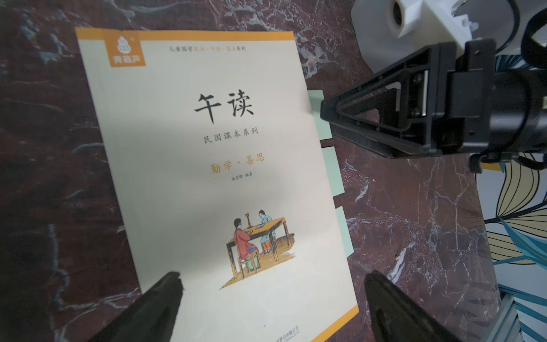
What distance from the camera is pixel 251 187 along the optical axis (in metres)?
0.168

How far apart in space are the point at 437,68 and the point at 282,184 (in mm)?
136

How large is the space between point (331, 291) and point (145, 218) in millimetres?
180

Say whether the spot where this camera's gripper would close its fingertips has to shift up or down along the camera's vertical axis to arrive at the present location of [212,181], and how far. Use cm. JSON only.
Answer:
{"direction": "up", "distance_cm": 4.2}

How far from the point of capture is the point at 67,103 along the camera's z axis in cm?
11.6

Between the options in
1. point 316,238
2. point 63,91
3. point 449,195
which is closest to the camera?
point 63,91

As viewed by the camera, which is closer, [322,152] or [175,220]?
[175,220]

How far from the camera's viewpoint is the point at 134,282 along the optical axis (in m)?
0.120

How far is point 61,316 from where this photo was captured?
0.341ft

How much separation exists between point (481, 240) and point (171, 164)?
1.970 ft

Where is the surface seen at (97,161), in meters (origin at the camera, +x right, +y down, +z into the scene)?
(-0.110, -0.005, 0.120)

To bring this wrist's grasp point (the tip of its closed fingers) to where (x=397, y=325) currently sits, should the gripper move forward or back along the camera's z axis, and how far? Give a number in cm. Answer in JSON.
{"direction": "back", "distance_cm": 2.3}

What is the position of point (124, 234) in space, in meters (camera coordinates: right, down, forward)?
(-0.094, 0.039, 0.121)

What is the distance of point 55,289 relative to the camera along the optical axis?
4.10 inches

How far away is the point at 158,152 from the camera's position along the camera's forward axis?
0.444 ft

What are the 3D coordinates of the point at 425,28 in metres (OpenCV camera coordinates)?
(0.129, -0.112, 0.162)

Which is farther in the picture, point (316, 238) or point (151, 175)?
point (316, 238)

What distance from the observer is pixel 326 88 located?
231 millimetres

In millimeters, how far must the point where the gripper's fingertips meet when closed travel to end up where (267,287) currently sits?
80

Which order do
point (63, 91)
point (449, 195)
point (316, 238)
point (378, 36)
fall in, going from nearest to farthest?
point (63, 91) → point (316, 238) → point (378, 36) → point (449, 195)

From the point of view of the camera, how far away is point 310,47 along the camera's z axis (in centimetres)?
22.8

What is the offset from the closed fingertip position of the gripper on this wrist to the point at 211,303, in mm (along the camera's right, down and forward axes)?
(-45, 41, 45)

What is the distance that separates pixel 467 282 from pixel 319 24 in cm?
48.0

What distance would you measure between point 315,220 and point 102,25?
0.732 feet

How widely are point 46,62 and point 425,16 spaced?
0.888 feet

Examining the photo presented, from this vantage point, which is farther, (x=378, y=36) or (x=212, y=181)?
(x=378, y=36)

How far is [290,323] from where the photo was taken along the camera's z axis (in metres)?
0.169
